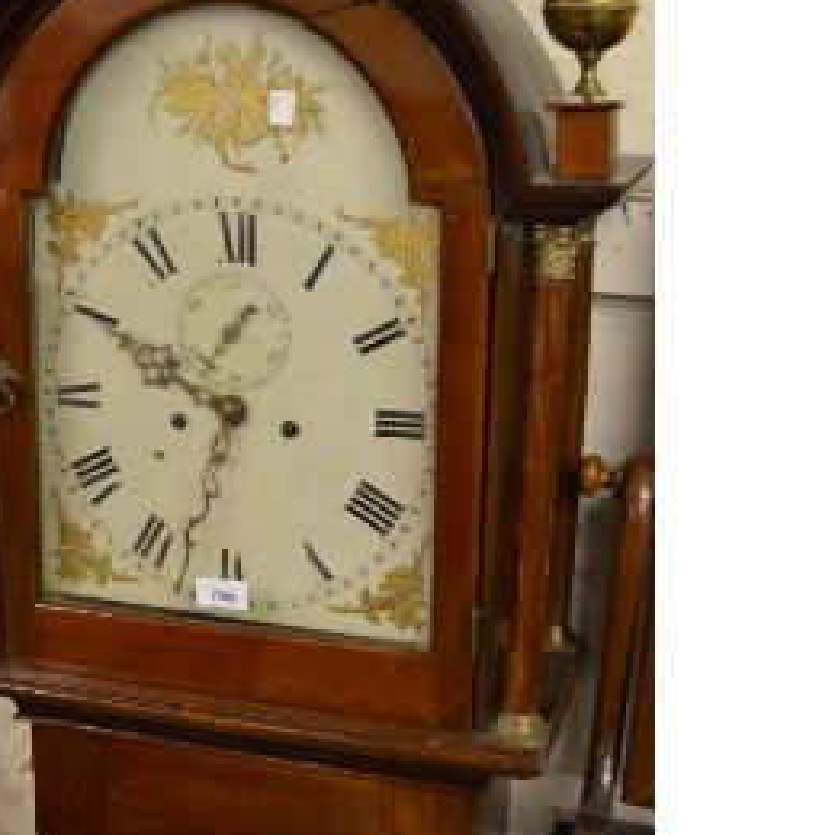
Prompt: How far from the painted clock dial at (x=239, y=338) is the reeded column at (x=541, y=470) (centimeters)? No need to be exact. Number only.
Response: 25

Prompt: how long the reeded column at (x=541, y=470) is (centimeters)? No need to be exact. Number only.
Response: 38

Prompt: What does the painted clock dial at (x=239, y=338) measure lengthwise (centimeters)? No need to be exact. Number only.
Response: 47

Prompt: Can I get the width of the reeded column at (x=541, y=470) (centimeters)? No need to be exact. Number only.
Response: 3

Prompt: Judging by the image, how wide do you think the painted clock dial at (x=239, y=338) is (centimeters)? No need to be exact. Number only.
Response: 30

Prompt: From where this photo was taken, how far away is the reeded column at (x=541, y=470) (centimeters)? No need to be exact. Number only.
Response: 166

